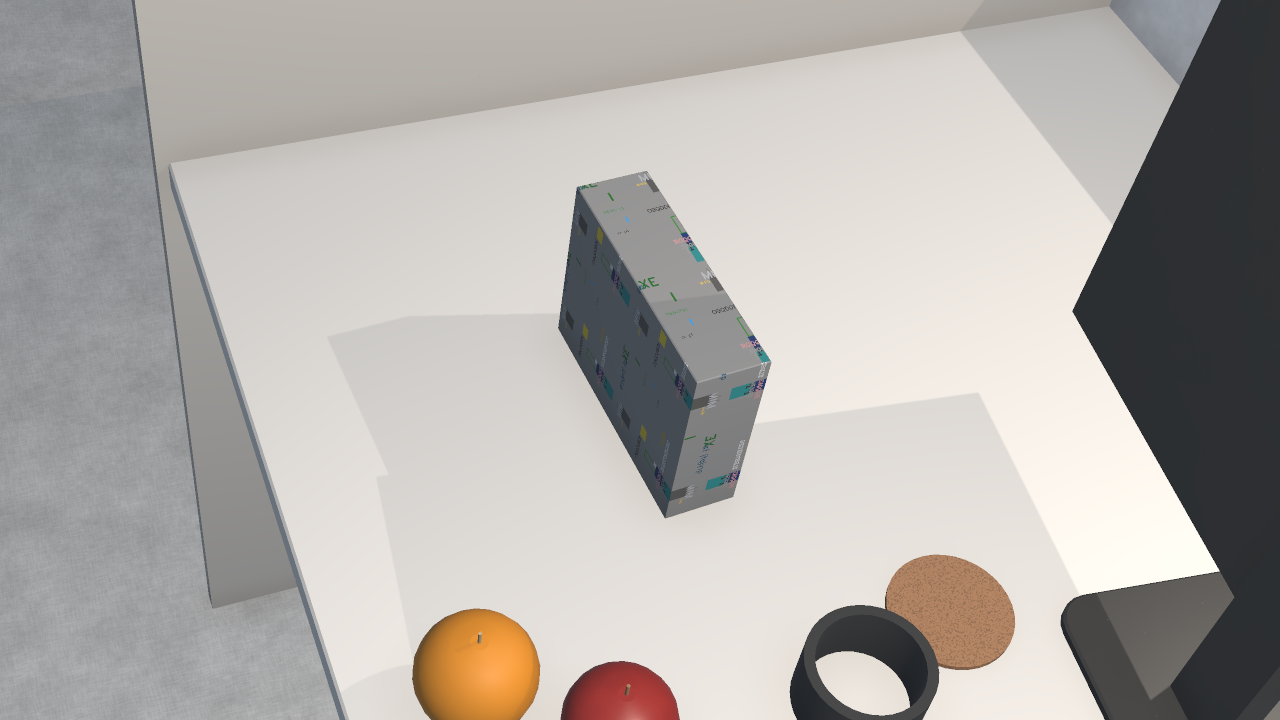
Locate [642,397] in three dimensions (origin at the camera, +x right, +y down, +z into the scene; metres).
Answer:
(0.002, 0.027, 1.185)

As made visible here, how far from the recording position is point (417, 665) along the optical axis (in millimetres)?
1042

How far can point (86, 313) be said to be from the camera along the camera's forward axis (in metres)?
2.15

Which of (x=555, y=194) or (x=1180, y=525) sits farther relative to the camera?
(x=555, y=194)

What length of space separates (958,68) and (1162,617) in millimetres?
626

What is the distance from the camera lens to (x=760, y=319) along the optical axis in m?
1.35

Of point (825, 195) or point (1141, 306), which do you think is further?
point (825, 195)

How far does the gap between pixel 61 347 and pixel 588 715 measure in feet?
4.34

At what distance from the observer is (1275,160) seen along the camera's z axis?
1.02m

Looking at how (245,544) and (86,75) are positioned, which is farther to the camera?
(86,75)

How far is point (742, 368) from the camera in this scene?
1102mm

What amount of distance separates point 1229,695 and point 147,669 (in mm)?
1203

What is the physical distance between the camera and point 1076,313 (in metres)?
1.27

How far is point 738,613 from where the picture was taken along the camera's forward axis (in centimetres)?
116.0

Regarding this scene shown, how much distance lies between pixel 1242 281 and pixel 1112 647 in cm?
28.0

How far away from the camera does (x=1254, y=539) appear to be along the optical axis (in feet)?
3.56

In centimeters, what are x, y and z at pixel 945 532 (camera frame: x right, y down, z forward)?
(22.8, 12.9, 123.0)
